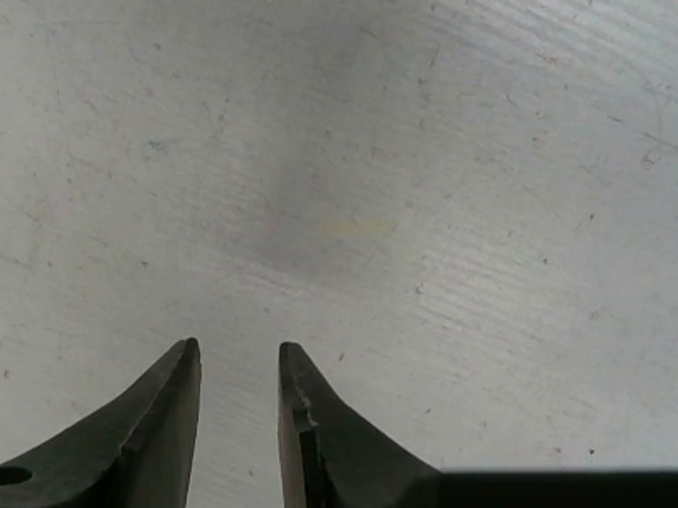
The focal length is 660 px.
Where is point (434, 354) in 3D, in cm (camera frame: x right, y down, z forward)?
(3.0, 3.2, 21.5)

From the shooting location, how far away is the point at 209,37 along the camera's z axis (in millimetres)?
183

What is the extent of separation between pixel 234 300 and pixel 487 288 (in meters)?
0.079

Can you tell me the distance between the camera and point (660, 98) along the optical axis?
0.610 ft

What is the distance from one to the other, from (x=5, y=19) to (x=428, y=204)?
0.134 m

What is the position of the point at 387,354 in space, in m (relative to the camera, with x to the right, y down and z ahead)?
(0.015, 0.032, 0.215)

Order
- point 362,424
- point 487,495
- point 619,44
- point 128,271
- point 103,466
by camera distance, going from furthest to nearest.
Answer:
1. point 128,271
2. point 619,44
3. point 362,424
4. point 103,466
5. point 487,495

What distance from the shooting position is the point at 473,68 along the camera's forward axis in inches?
7.26

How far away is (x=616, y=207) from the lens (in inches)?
7.73

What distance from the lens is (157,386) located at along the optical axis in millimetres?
108

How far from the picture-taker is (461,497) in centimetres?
3.3

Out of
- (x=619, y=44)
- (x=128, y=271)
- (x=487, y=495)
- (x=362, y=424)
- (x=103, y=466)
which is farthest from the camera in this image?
(x=128, y=271)

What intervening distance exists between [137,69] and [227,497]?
0.505 ft

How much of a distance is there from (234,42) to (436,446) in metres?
0.146

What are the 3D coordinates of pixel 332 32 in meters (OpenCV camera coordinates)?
(-0.002, -0.060, 0.182)

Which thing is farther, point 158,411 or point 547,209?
point 547,209

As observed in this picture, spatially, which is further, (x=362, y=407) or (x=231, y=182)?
(x=362, y=407)

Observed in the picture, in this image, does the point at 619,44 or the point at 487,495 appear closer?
the point at 487,495

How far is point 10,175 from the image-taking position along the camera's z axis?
199mm

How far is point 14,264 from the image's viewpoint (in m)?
0.210

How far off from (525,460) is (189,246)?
133 millimetres

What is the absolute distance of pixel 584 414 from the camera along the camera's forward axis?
220mm

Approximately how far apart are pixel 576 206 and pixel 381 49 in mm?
71
